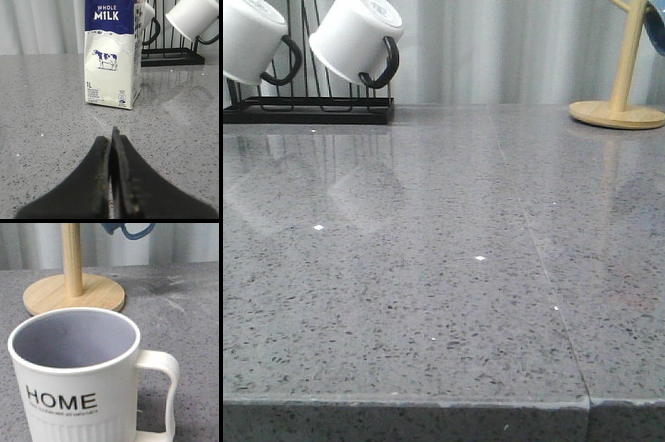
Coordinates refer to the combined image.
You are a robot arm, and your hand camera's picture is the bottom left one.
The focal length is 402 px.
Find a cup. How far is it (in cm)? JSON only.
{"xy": [80, 396], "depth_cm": 22.3}
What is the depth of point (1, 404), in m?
0.347
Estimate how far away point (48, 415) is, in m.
0.237
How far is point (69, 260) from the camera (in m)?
0.450
